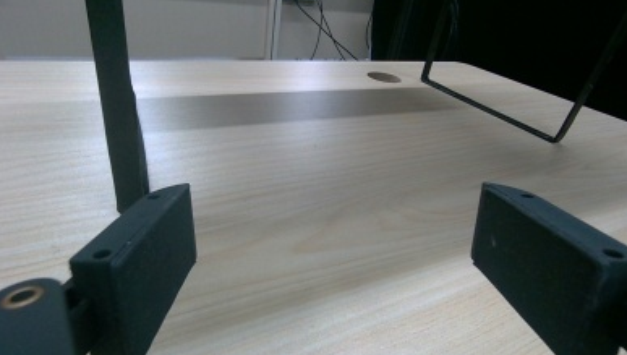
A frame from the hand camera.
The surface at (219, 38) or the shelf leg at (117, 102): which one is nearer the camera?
The shelf leg at (117, 102) is closest.
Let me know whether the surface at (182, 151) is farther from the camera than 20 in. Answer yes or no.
no
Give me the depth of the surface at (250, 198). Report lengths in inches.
It's 9.9 in away.
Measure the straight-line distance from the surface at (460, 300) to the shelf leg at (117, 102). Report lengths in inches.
~8.0 in
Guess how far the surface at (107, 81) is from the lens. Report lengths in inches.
The camera is 5.7 in from the surface at (107, 81).
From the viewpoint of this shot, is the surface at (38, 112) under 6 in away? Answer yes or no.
no
